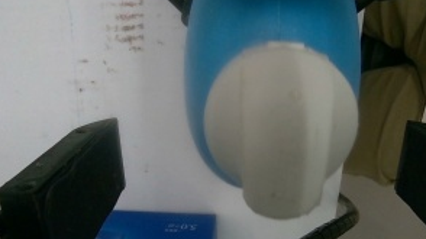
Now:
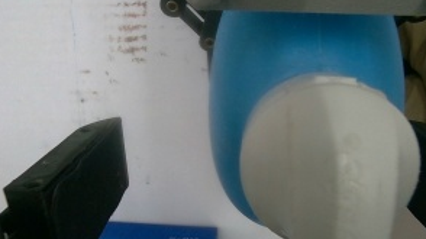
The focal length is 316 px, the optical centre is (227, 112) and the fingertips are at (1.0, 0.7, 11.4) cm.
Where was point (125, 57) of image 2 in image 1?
[122, 46]
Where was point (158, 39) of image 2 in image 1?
[155, 28]
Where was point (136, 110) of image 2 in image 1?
[135, 99]
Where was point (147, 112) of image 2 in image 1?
[145, 100]
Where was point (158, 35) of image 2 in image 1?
[155, 24]
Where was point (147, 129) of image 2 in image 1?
[145, 118]
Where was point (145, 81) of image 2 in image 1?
[143, 70]
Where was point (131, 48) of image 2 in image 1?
[128, 37]
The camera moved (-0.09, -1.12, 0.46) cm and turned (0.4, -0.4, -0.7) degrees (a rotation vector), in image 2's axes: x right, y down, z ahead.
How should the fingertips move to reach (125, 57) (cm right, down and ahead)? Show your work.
Same point in image 1: (122, 46)
Lens distortion: small
With the camera's turn undone = (122, 46) rotated by (-0.4, 0.4, 0.7) degrees = (125, 47)
Shift in y = 47 - 57 = -10 px
Pixels from centre = 47 - 112 = -65 px
Depth = (focal length * move down - pixels from centre * move ahead) / shift = (316 * (-1.12) - (-65) * 0.46) / (-10) = (-353.92 - (-29.9)) / (-10) = -324.02 / (-10) = 32.4 cm
Right of the camera ~ -10.6 cm
Down from the camera ~ -5.7 cm
From the fingertips = (right, down, depth) - fingertips = (-10.6, -5.7, 32.4) - (1.0, 0.7, 11.4) = (-11.6, -6.4, 21.0) cm
Between the fingers? no
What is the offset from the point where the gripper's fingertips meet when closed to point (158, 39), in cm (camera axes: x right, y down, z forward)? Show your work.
Same point in image 1: (155, 28)
Lens distortion: small
With the camera's turn undone = (155, 28) rotated by (-0.4, 0.4, 0.7) degrees = (158, 30)
Shift in y = 30 - 39 = -9 px, too small to triangulate
Depth ~ 32.1 cm
Right of the camera = (x - centre x) * depth / focal length = (158 - 227) * 32.1 / 316 = -7.0 cm
Down from the camera = (y - centre y) * depth / focal length = (39 - 112) * 32.1 / 316 = -7.4 cm
From the fingertips = (right, down, depth) - fingertips = (-7.0, -7.4, 32.1) - (1.0, 0.7, 11.4) = (-8.0, -8.1, 20.7) cm
Between the fingers? no
